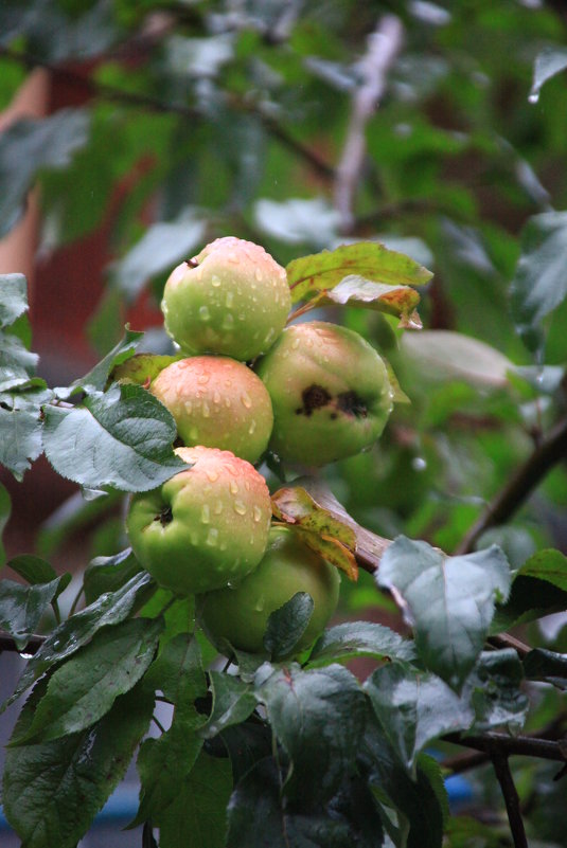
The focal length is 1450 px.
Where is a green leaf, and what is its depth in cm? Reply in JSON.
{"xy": [93, 680], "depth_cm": 57.7}
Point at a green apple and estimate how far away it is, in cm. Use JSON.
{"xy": [201, 523], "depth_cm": 56.5}
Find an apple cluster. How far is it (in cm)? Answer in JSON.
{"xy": [237, 428], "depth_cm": 59.6}
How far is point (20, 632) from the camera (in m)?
0.625
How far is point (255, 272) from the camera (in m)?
0.617
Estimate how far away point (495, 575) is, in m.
0.534
